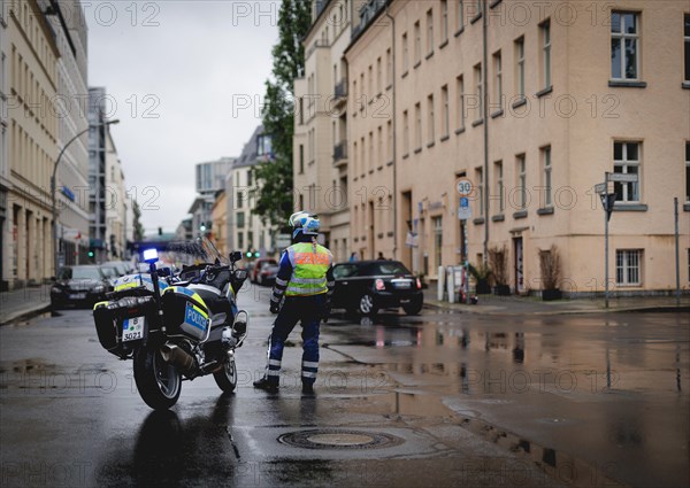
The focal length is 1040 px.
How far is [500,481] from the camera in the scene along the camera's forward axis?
20.3 ft

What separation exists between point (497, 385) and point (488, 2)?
28.0 meters

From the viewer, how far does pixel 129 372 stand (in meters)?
12.6

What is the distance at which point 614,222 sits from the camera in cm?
3047

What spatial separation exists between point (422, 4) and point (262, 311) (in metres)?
22.0

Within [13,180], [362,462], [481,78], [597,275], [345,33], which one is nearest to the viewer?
[362,462]

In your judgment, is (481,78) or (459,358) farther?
(481,78)

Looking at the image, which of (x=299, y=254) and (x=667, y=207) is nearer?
(x=299, y=254)

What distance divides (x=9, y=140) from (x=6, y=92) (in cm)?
214

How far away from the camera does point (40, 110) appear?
193 ft

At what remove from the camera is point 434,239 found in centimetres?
4425

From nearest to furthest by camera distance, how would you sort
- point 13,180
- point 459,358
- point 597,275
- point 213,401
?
point 213,401, point 459,358, point 597,275, point 13,180

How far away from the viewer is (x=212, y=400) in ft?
32.8

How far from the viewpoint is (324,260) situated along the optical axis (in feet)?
36.0

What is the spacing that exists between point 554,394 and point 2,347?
31.9ft

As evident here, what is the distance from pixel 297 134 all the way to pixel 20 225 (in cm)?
2607

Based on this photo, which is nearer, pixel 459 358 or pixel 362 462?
pixel 362 462

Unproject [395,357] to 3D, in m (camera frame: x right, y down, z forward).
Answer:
(0.69, 1.58, 14.34)

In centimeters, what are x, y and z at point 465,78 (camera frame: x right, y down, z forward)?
(463, -638, 3988)

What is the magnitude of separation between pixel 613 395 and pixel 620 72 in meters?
22.7

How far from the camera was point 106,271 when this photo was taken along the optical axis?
3684cm

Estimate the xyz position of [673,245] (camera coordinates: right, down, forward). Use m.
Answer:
(9.83, 0.03, 31.02)

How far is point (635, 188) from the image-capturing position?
31.0m
